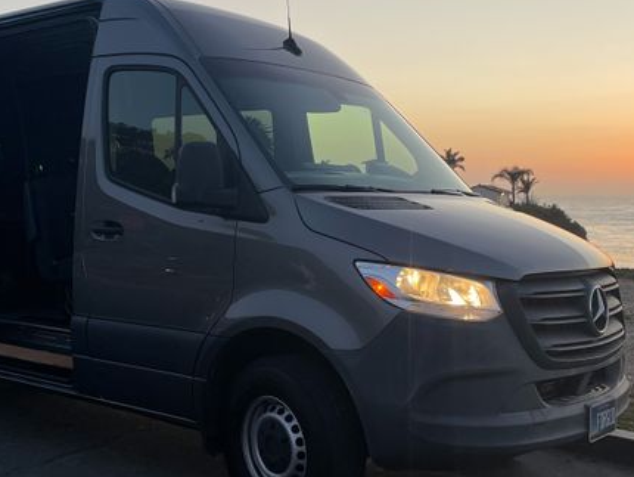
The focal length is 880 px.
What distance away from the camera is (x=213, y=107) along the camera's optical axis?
4.54m

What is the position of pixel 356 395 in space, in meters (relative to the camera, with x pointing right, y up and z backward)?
(0.17, -0.69, -3.93)

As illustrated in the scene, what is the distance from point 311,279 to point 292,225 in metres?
0.28

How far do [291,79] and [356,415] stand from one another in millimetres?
2058

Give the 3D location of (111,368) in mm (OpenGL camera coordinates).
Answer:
(-1176, -742, -4939)

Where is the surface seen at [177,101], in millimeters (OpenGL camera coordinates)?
(-763, 752, -4728)

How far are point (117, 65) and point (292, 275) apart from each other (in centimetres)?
186

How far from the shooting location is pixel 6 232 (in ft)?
22.3

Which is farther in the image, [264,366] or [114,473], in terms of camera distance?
[114,473]

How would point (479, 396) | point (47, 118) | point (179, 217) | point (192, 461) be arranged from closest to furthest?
point (479, 396) < point (179, 217) < point (192, 461) < point (47, 118)

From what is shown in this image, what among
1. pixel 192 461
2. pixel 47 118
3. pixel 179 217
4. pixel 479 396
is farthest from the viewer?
pixel 47 118

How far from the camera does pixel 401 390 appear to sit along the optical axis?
383 cm

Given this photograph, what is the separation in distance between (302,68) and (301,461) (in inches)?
93.2

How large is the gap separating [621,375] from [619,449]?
111 centimetres

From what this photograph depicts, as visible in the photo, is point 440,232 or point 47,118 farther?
point 47,118

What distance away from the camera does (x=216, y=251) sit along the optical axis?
4.42 metres

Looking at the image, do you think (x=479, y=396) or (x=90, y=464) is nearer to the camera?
(x=479, y=396)

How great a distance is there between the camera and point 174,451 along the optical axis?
18.4ft

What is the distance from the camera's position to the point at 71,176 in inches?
273

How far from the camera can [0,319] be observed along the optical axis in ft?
21.0

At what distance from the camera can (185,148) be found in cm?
434

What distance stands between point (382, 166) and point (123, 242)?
155 cm

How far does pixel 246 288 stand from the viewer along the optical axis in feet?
14.0
